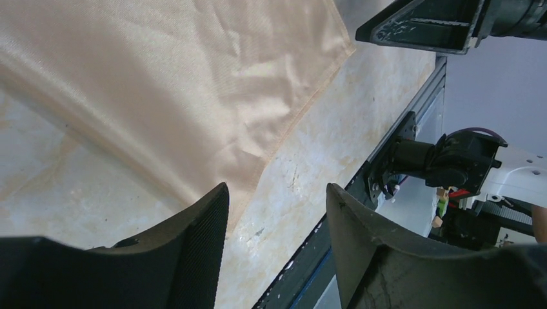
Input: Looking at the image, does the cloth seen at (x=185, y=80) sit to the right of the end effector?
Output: No
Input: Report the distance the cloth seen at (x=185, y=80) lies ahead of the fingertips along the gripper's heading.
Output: The cloth seen at (x=185, y=80): 8.1 centimetres.
